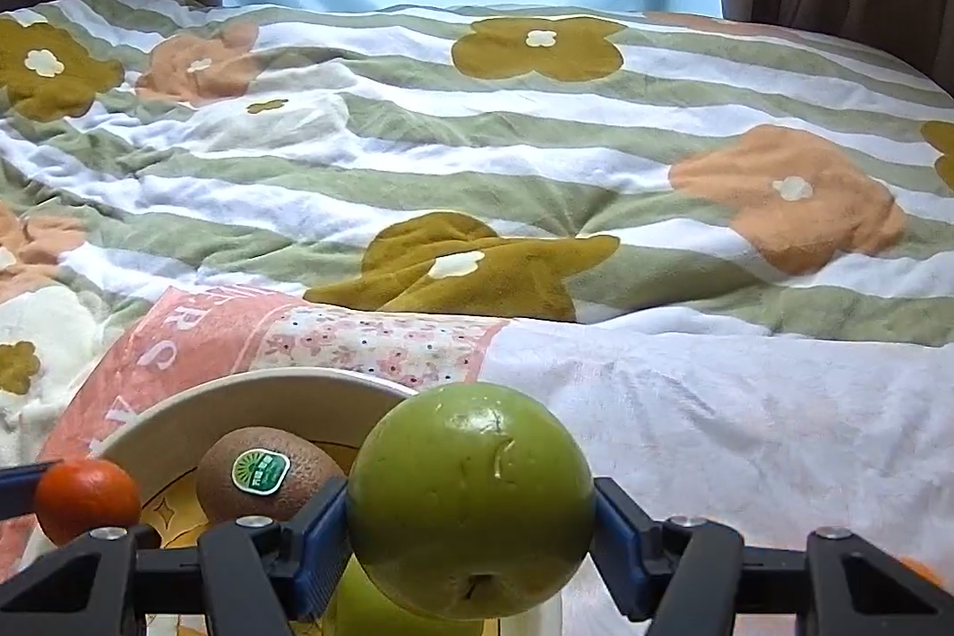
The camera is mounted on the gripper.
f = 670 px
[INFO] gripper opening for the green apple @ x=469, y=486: 1.8 inches
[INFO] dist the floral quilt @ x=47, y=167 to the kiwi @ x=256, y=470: 34.3 inches
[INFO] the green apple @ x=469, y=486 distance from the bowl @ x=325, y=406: 6.2 inches
